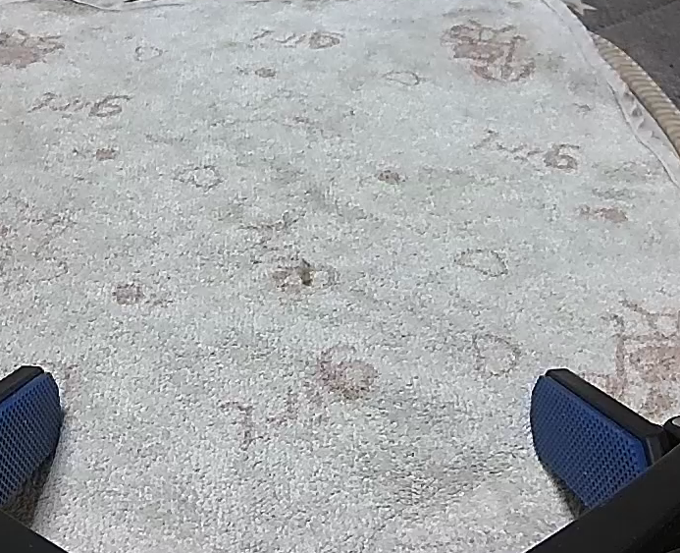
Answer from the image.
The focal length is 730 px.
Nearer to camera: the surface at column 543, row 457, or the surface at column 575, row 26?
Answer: The surface at column 543, row 457.
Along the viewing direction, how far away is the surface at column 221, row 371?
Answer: 6.5 inches.
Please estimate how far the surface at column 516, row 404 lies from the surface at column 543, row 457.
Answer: 0.7 inches.
